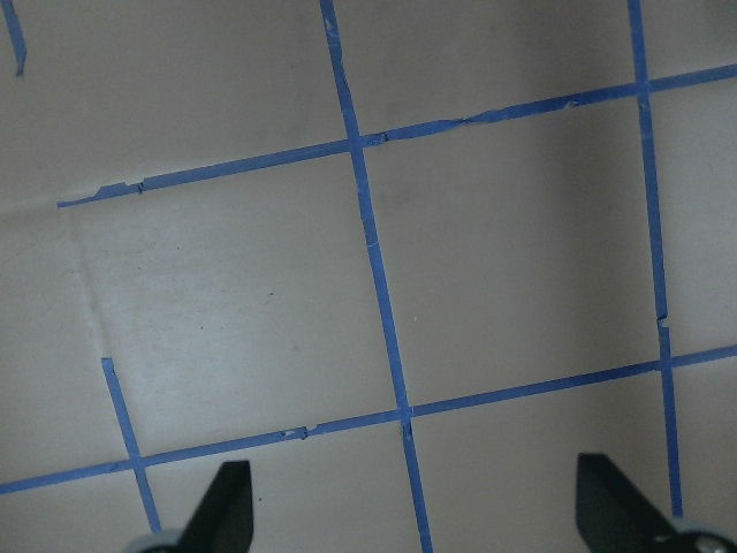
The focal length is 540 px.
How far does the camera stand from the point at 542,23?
42.2 centimetres

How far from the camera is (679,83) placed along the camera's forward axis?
17.05 inches

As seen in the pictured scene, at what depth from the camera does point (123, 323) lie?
461 mm

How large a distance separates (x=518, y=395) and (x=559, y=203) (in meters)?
0.173

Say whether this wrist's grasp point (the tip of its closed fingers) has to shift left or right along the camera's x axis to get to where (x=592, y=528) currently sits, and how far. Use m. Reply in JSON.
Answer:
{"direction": "right", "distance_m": 0.044}

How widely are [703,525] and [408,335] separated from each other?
345 millimetres

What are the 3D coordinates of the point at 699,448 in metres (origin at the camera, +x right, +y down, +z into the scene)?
(0.306, 0.160, 0.496)

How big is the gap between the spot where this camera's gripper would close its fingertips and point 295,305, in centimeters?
31.3

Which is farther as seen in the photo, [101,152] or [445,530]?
[445,530]

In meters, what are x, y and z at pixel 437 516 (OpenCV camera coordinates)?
(0.062, 0.225, 0.503)

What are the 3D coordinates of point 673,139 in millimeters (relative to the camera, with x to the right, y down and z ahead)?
(250, -113, 441)

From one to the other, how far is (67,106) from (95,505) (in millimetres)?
353

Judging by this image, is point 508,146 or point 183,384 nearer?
point 508,146

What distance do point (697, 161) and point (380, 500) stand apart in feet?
1.331

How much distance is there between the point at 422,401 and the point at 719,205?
30.4 cm

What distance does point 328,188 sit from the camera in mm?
443

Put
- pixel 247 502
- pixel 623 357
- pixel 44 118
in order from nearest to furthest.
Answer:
pixel 247 502 → pixel 44 118 → pixel 623 357

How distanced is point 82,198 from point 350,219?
221 mm

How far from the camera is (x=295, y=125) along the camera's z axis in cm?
43.3

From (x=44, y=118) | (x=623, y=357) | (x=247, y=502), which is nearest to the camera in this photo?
(x=247, y=502)

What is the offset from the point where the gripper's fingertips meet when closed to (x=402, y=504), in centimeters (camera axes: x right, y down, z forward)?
(1.8, 15.4, 33.9)

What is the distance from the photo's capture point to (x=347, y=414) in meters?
0.481

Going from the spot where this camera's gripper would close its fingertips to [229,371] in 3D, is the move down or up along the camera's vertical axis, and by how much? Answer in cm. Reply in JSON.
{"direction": "down", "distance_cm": 2.6}

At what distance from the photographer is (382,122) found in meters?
0.434

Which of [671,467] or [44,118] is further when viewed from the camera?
[671,467]

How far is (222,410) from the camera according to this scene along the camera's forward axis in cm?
47.8

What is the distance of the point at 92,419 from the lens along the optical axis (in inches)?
18.77
